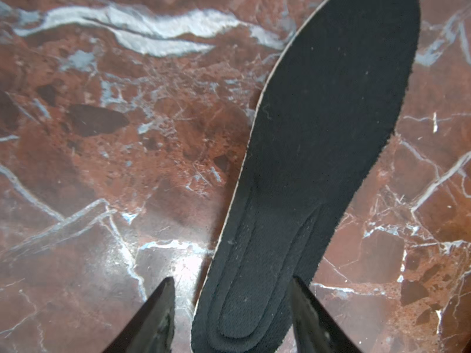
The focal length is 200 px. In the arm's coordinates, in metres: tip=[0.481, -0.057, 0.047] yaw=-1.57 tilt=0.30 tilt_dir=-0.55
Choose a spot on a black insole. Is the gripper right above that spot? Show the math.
Black insole: at (330, 107)
Where the gripper would land: (226, 250)
Offset right in the image ≈ 0.060 m
Offset up in the image ≈ 0.081 m
Image right, in the arm's axes = (cos(yaw), sin(yaw)) = (cos(-1.57), sin(-1.57)) = (0.001, -1.000)
Image up, in the arm's axes = (-sin(yaw), cos(yaw)) = (1.000, 0.001)
Move = offset right * image right + offset up * image up = 0.060 * (0.001, -1.000) + 0.081 * (1.000, 0.001) = (0.081, -0.060) m
New position = tip + move = (0.481, -0.057) + (0.081, -0.060) = (0.562, -0.117) m
Length of the move = sqrt(0.081^2 + (-0.060)^2) = 0.101 m
Lined up (within 0.02 m)? 0.101 >= 0.02, so no
